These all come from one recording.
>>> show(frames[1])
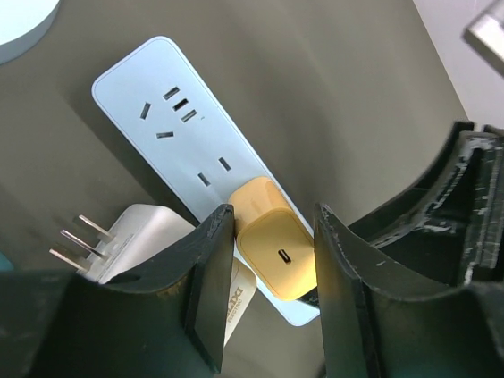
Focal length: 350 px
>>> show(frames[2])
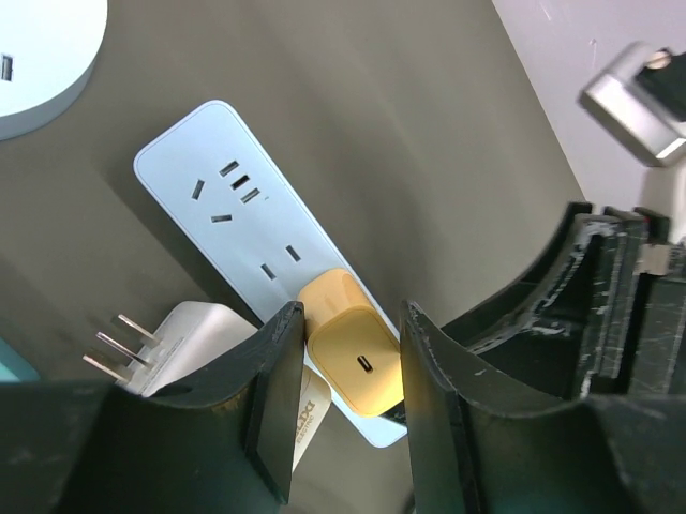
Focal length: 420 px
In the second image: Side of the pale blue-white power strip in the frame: left.
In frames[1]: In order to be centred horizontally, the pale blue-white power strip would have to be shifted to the right.
